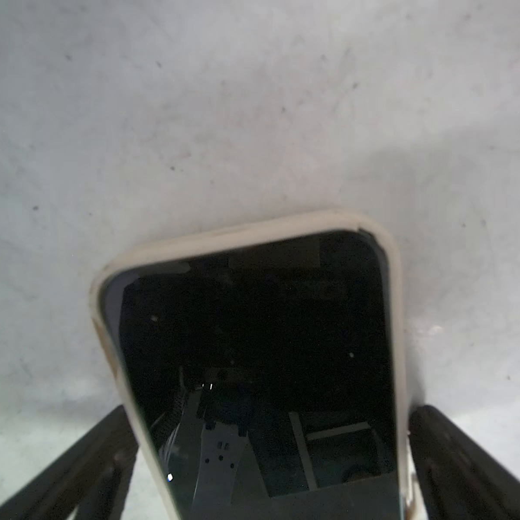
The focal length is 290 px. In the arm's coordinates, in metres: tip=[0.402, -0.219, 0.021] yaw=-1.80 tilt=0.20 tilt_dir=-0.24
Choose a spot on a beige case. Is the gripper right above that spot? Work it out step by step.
Beige case: at (246, 237)
Going straight down, the gripper lands at: (278, 421)
Offset right in the picture ≈ -0.008 m
Offset up in the picture ≈ 0.059 m
Picture right, in the arm's axes = (cos(yaw), sin(yaw)) = (cos(-1.80), sin(-1.80)) = (-0.227, -0.974)
Picture up, in the arm's axes = (-sin(yaw), cos(yaw)) = (0.974, -0.227)
Move = offset right × picture right + offset up × picture up = -0.008 × (-0.227, -0.974) + 0.059 × (0.974, -0.227) = (0.059, -0.006) m
New position = tip + move = (0.402, -0.219) + (0.059, -0.006) = (0.461, -0.225) m
Distance to move = √(0.059² + (-0.006)²) = 0.059 m
Lined up (within 0.02 m)? 0.059 ≥ 0.02, so no
